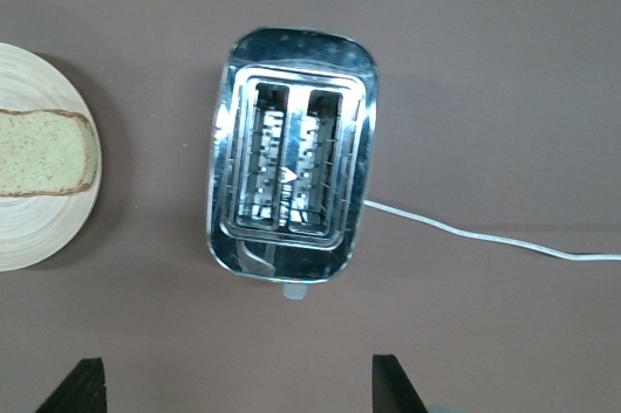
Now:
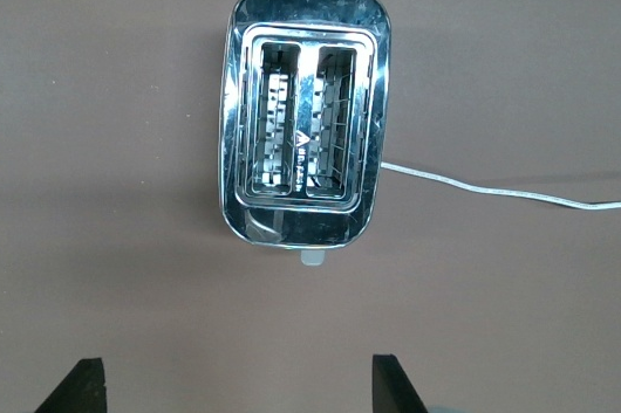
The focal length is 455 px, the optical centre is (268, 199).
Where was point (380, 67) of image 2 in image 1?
[366, 112]
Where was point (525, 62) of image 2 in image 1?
[512, 113]
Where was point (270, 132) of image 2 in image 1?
[261, 166]
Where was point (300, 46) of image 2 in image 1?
[291, 88]
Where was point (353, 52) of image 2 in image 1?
[340, 96]
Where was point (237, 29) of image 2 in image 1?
[232, 69]
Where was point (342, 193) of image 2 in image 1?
[325, 230]
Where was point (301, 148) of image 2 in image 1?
[287, 184]
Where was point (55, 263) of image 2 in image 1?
[44, 281]
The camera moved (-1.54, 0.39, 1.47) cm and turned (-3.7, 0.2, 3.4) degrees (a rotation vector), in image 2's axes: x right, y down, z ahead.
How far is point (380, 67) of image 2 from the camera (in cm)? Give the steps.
Match in image 1: (366, 112)
Lens distortion: small
Without the rotation = (366, 112) rotated by (3.7, -0.2, -3.4) degrees = (360, 75)
Shift in x = 360 − 380 = -20 px
Pixels from centre = 360 − 268 = 92 px
Depth = (focal length × move right − pixels from centre × move ahead) / shift = (455 × (-1.54) − 92 × 1.47) / (-20) = (-700.7 − 135.24) / (-20) = -835.94 / (-20) = 41.8 cm
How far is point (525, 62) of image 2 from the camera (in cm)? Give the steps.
Match in image 1: (512, 113)
Lens distortion: small
Without the rotation = (512, 113) rotated by (3.7, -0.2, -3.4) degrees = (507, 68)
Shift in x = 507 − 525 = -18 px
Pixels from centre = 507 − 268 = 239 px
Depth = (focal length × move right − pixels from centre × move ahead) / shift = (455 × (-1.54) − 239 × 1.47) / (-18) = (-700.7 − 351.33) / (-18) = -1052.03 / (-18) = 58.4 cm
